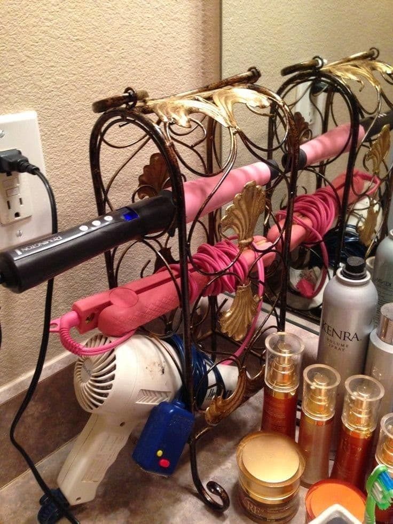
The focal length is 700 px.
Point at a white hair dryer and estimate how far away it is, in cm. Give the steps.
Location: (121, 405)
Endpoints: (59, 486), (169, 344)
Apparent span = sqrt((169 - 59)**2 + (486 - 344)**2) = 180 px
Real span ~ 17.9 cm
Distance from the camera = focal length * real span / apparent span = 700 * 17.9 / 180 = 69.6 cm
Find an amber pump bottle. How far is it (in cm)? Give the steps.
Location: (317, 420)
Endpoints: (313, 483), (321, 364)
Apparent span = sqrt((321 - 313)**2 + (483 - 364)**2) = 119 px
Real span ~ 12.6 cm
Distance from the camera = focal length * real span / apparent span = 700 * 12.6 / 119 = 74.1 cm
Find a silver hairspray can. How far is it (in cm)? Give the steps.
Location: (346, 325)
Endpoints: (333, 448), (354, 256)
Apparent span = sqrt((354 - 333)**2 + (448 - 256)**2) = 193 px
Real span ~ 20.4 cm
Distance from the camera = focal length * real span / apparent span = 700 * 20.4 / 193 = 74.0 cm
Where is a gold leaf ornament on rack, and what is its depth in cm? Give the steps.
Location: (209, 106)
Endpoints: (154, 112), (268, 99)
Apparent span = sqrt((268 - 154)**2 + (112 - 99)**2) = 115 px
Real span ~ 10.6 cm
Distance from the camera = focal length * real span / apparent span = 700 * 10.6 / 115 = 64.5 cm
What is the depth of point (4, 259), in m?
0.558
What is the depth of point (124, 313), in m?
0.660
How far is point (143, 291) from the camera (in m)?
0.687
